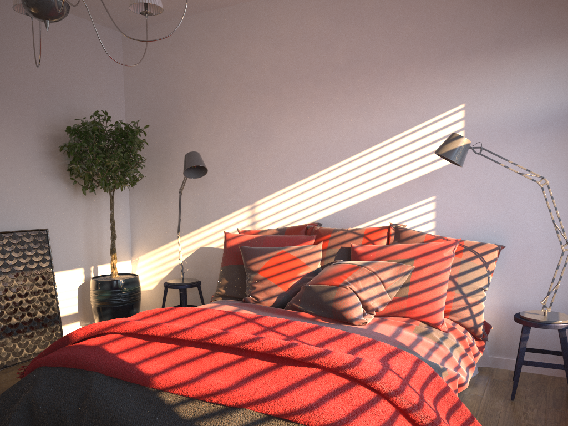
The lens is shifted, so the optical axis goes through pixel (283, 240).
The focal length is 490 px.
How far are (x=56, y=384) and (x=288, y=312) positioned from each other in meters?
1.33

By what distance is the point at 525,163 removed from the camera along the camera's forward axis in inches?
130

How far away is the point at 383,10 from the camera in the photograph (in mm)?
3666

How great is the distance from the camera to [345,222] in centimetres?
395

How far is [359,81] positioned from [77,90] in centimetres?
257

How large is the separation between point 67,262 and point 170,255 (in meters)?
0.93

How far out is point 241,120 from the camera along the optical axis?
14.2ft

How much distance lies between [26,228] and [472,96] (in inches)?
143

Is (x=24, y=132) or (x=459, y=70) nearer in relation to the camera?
(x=459, y=70)

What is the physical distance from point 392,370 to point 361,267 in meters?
1.12

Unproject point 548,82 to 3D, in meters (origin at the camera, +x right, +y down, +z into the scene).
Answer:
(1.72, -1.03, 3.20)

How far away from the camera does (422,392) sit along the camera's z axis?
1916 mm

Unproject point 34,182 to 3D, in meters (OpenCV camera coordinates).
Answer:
(-2.11, -0.48, 4.14)

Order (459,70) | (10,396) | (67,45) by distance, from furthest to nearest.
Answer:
(67,45) → (459,70) → (10,396)

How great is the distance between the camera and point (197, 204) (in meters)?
4.65

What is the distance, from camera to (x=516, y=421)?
2659 millimetres

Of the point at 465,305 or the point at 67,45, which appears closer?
the point at 465,305

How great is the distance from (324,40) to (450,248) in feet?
6.50

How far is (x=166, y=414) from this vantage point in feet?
6.39

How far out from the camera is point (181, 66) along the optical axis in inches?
181

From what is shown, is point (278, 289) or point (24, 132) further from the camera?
point (24, 132)

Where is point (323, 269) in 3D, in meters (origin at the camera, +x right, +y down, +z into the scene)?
(0.26, 0.19, 3.25)

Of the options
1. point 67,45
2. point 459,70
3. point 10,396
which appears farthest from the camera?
point 67,45
